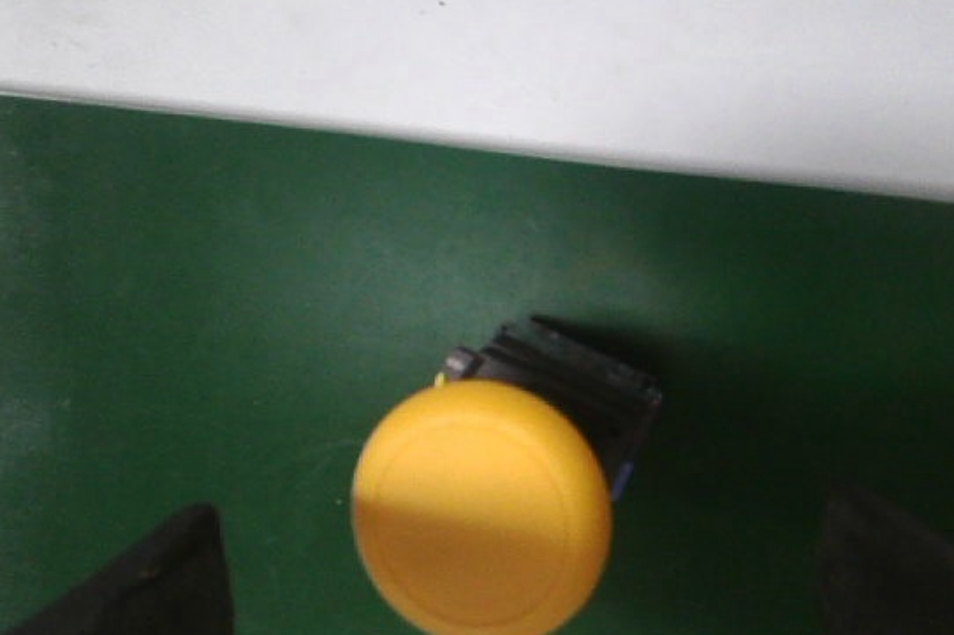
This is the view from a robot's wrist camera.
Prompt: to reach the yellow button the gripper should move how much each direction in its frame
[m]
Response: left by 0.008, up by 0.005, forward by 0.011

